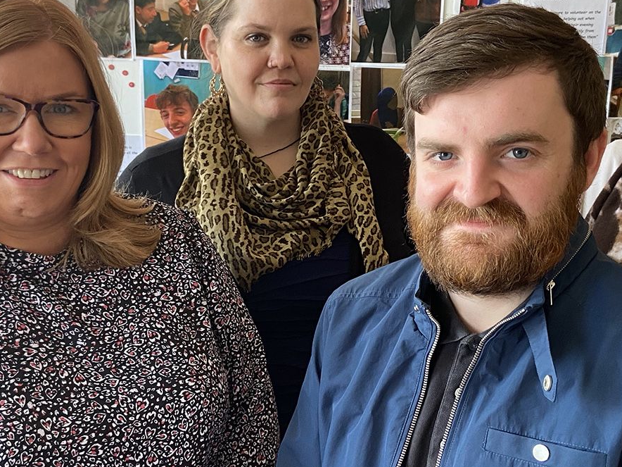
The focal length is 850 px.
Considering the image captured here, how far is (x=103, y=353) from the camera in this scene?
129 centimetres

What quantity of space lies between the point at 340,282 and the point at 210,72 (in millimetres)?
1054

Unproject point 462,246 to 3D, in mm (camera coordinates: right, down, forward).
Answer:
(192, 16, 1074)

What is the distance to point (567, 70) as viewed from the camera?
107 centimetres

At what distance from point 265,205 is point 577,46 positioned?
86 cm

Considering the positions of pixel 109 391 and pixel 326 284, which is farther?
pixel 326 284

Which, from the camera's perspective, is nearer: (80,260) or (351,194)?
(80,260)

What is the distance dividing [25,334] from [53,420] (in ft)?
0.45

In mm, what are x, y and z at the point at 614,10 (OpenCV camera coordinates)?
(850, -623, 2393)

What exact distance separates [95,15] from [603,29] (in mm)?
1475

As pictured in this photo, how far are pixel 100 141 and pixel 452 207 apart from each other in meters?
0.61

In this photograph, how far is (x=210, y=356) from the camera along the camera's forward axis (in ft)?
4.51

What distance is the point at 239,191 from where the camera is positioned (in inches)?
71.3

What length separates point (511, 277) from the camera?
1.06m

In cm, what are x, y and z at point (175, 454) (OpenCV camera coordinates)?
(-21, 34, 130)

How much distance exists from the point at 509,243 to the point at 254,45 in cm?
90

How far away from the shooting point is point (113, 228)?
1.39m

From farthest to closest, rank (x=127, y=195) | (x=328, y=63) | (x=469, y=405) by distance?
(x=328, y=63), (x=127, y=195), (x=469, y=405)

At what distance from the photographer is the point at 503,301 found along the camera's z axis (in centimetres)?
113

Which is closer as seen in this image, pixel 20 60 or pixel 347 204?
pixel 20 60

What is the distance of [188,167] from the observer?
5.98ft

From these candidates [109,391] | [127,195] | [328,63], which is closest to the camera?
[109,391]

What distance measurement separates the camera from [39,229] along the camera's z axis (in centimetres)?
137
